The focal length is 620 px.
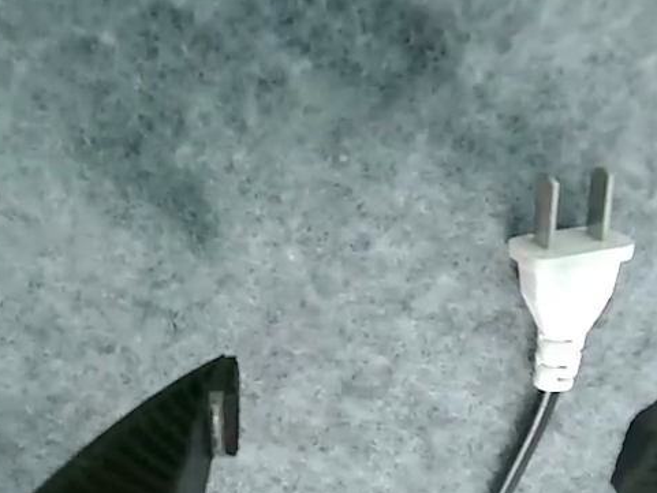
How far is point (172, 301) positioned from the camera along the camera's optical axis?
0.150 meters

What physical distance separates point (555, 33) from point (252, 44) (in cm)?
6.7

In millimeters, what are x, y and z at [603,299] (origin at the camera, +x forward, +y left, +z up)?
(149, -64, -13)

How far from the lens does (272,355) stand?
15.6 cm

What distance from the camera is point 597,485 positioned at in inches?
7.02

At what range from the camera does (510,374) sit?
0.540ft

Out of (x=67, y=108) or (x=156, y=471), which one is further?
(x=67, y=108)

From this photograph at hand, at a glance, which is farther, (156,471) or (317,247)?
(317,247)

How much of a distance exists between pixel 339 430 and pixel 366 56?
95 mm

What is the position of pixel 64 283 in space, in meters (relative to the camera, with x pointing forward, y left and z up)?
(0.146, 0.063, -0.009)

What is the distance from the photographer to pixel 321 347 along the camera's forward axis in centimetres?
15.7

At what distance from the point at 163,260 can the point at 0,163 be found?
0.042 m

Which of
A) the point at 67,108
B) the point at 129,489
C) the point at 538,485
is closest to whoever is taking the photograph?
the point at 129,489

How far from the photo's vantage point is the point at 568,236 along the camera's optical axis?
150 millimetres

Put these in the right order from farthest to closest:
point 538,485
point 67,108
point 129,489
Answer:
point 538,485 > point 67,108 > point 129,489

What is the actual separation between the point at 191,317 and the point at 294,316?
25 mm

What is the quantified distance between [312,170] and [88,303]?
0.207ft

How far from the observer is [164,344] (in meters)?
0.153

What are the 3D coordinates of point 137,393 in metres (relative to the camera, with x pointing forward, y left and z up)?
(0.156, 0.049, -0.038)

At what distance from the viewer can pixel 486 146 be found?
0.146 meters

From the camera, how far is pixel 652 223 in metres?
0.156

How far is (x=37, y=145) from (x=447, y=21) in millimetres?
94

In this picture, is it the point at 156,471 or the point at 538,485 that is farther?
the point at 538,485
